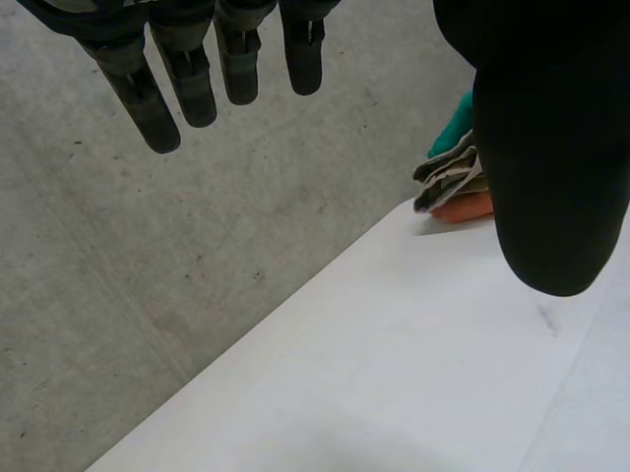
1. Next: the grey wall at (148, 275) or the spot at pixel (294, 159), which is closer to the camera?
The grey wall at (148, 275).
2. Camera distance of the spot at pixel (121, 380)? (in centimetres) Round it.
Around 61 centimeters.
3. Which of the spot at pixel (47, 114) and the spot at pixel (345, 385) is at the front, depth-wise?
The spot at pixel (345, 385).
